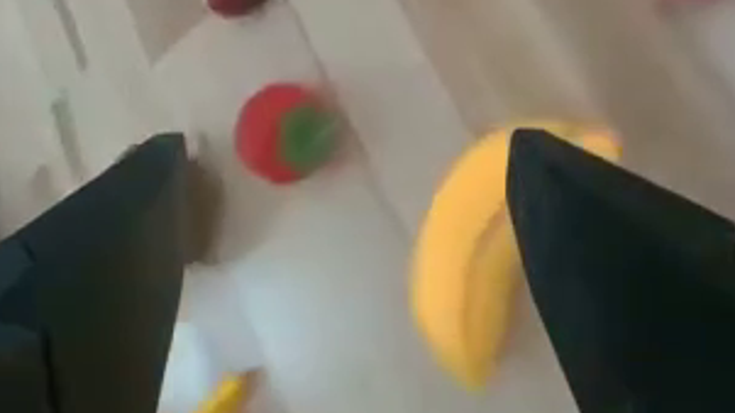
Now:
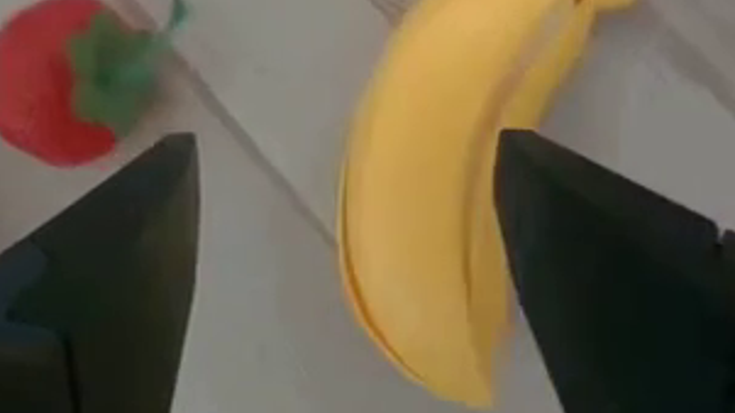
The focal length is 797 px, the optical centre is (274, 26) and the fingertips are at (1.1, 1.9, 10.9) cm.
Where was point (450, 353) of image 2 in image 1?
[456, 354]
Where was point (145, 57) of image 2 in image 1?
[328, 130]
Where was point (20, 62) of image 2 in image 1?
[255, 121]
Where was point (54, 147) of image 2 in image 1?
[267, 172]
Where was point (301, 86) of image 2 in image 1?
[417, 166]
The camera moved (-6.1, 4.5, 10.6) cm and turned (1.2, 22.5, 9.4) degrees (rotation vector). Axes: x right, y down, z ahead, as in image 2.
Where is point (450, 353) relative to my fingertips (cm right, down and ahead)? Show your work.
Match in image 1: (456, 354)
Lens distortion: small
With the camera's turn undone = (456, 354) rotated by (-1.2, -22.5, -9.4) degrees = (192, 358)
Shift in x = 192 - 450 = -258 px
Pixels from centre = 192 - 274 = -82 px
Depth = (focal length * move right - pixels from centre * move ahead) / shift = (797 * (-6.1) - (-82) * 10.6) / (-258) = (-4861.7 - (-869.2)) / (-258) = -3992.5 / (-258) = 15.5 cm
Right of the camera = (x - centre x) * depth / focal length = (450 - 274) * 15.5 / 797 = 3.4 cm
Down from the camera = (y - centre y) * depth / focal length = (353 - 26) * 15.5 / 797 = 6.4 cm
From the fingertips = (right, down, depth) - fingertips = (3.4, 6.4, 15.5) - (1.1, 1.9, 10.9) = (2.3, 4.5, 4.6) cm
Is that point where the fingertips would close? no
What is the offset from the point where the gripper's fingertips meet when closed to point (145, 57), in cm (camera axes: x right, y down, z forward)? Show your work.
Match in image 1: (328, 130)
Lens distortion: small
With the camera's turn undone = (328, 130) rotated by (-1.2, -22.5, -9.4) degrees = (26, 169)
Shift in x = 26 - 145 = -119 px
Pixels from centre = 26 - 274 = -248 px
Depth = (focal length * move right - pixels from centre * move ahead) / shift = (797 * (-6.1) - (-248) * 10.6) / (-119) = (-4861.7 - (-2628.8)) / (-119) = -2232.9 / (-119) = 18.8 cm
Right of the camera = (x - centre x) * depth / focal length = (145 - 274) * 18.8 / 797 = -3.0 cm
Down from the camera = (y - centre y) * depth / focal length = (57 - 26) * 18.8 / 797 = 0.7 cm
From the fingertips = (right, down, depth) - fingertips = (-3.0, 0.7, 18.8) - (1.1, 1.9, 10.9) = (-4.1, -1.2, 7.9) cm
Is that point where the fingertips would close? no
